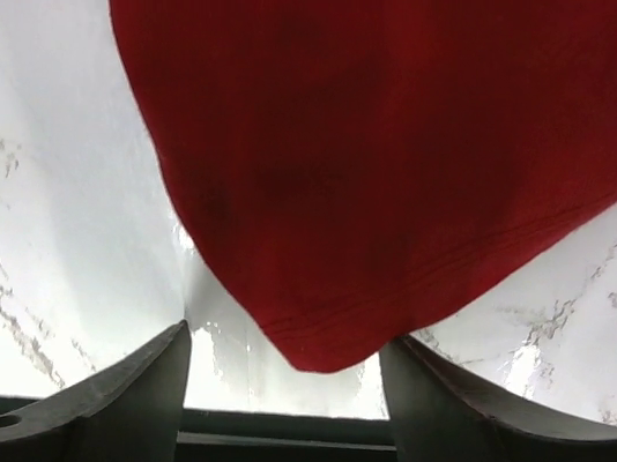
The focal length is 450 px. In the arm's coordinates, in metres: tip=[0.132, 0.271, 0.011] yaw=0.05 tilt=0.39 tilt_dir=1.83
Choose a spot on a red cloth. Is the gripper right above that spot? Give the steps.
Red cloth: pixel (372, 155)
Going straight down, the gripper lands at: (283, 335)
Gap right in the picture ≈ 0.024 m
Gap up in the picture ≈ 0.061 m
Picture right, in the arm's axes = (cos(yaw), sin(yaw)) = (cos(0.05), sin(0.05)) = (0.999, 0.050)
Picture up, in the arm's axes = (-sin(yaw), cos(yaw)) = (-0.050, 0.999)
Move = gap right * picture right + gap up * picture up = 0.024 * (0.999, 0.050) + 0.061 * (-0.050, 0.999) = (0.021, 0.062) m
New position = tip + move = (0.132, 0.271) + (0.021, 0.062) = (0.153, 0.333) m
Distance to move = sqrt(0.021^2 + 0.062^2) = 0.065 m
Lined up (within 0.02 m)? 0.065 >= 0.02, so no
